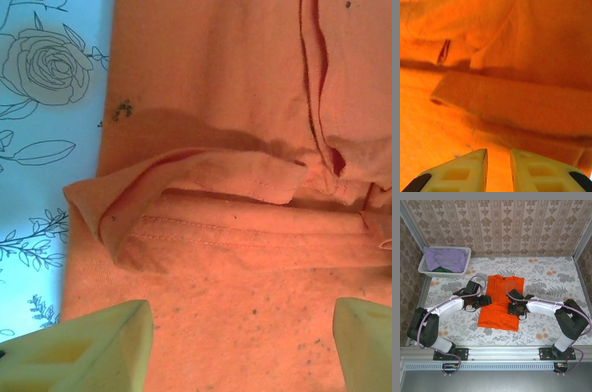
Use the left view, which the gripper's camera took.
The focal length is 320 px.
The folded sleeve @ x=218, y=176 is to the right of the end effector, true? no
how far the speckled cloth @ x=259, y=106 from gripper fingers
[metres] From the fingertips, the distance to the speckled cloth @ x=259, y=106 comes to 0.101 metres.
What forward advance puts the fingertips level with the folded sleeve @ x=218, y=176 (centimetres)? Ignoring sideways offset, the folded sleeve @ x=218, y=176 is ahead of the fingertips along the tool axis by 6.0 centimetres.
